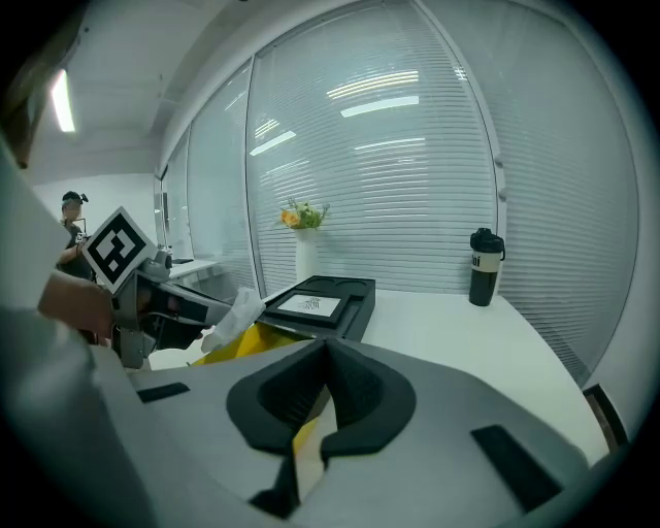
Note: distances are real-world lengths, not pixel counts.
The segment joining pixel <340, 146> and pixel <405, 229> has a length of 39 centimetres.
In this image, the depth of pixel <340, 146> is roughly 51 centimetres.
From the viewpoint of this photo, pixel <199, 311> is 13 centimetres away.
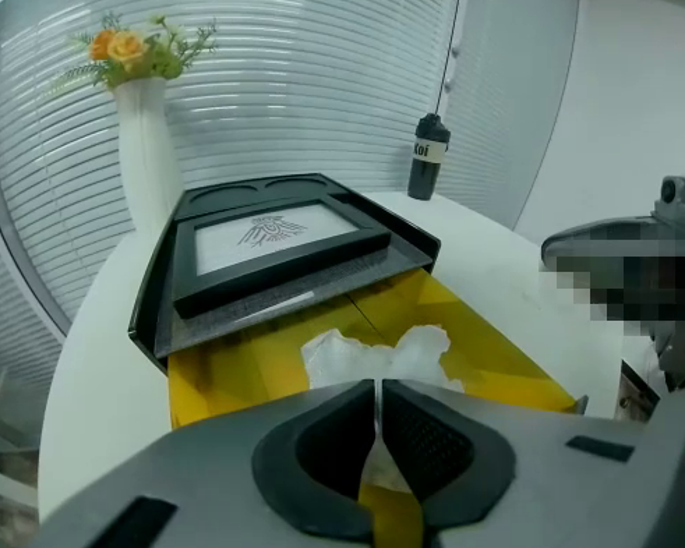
The segment joining pixel <484, 303> and pixel <384, 300> has a length of 13 centimetres.
In this image, the depth of pixel <288, 209> is roughly 20 centimetres.
From the viewpoint of this photo, pixel <343, 159> is 46 centimetres away.
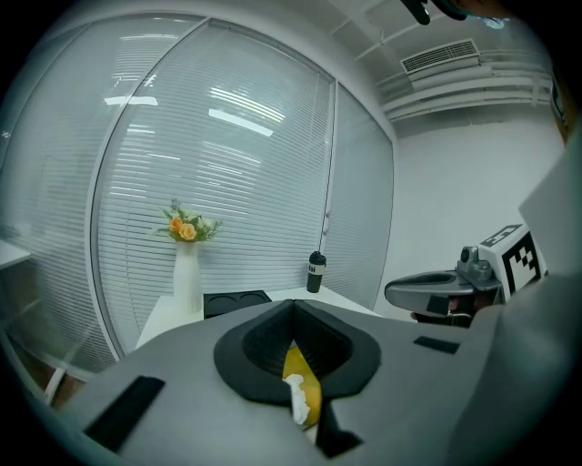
The segment joining pixel <354, 134> and pixel <326, 251> has a length of 96 centimetres.
In this image, the depth of pixel <193, 208> is roughly 44 centimetres.
From the viewpoint of this photo, pixel <165, 237> is 39 centimetres away.
